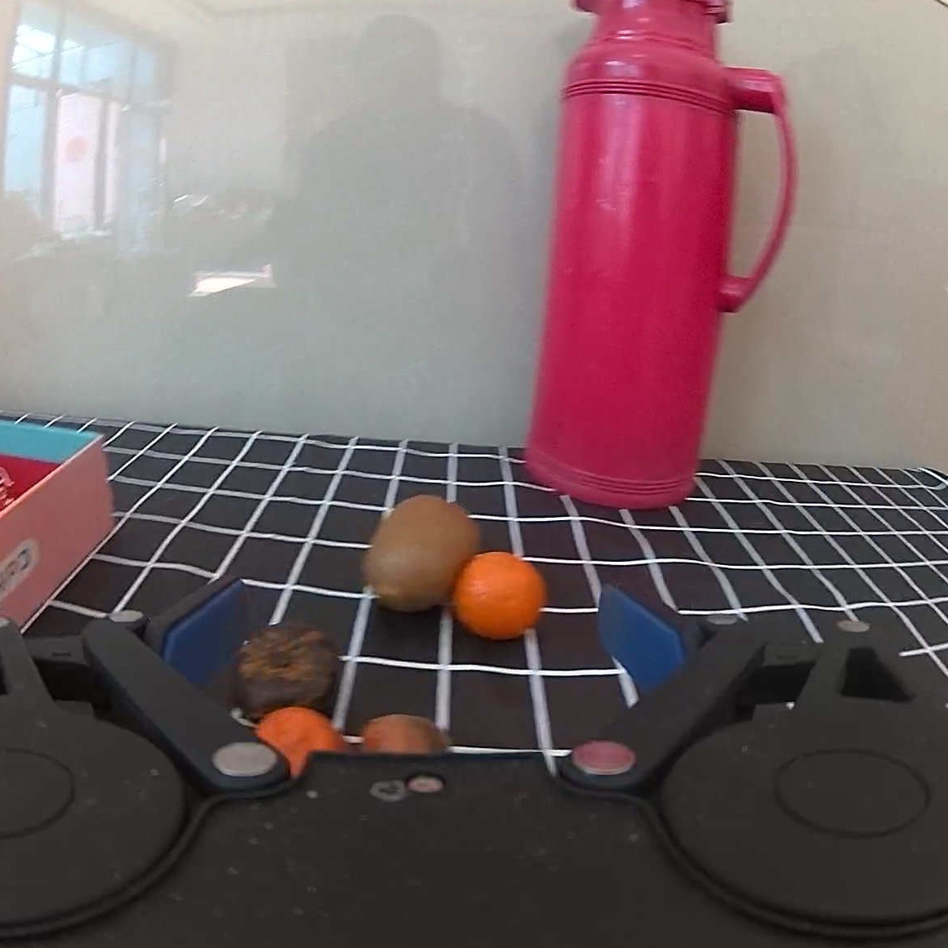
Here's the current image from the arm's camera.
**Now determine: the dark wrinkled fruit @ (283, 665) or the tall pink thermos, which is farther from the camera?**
The tall pink thermos.

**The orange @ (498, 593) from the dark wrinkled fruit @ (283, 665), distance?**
9.6 centimetres.

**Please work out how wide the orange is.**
4.0 centimetres.

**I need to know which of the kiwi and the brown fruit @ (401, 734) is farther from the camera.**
The kiwi.

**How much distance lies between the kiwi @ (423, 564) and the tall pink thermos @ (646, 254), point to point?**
23.7 centimetres.

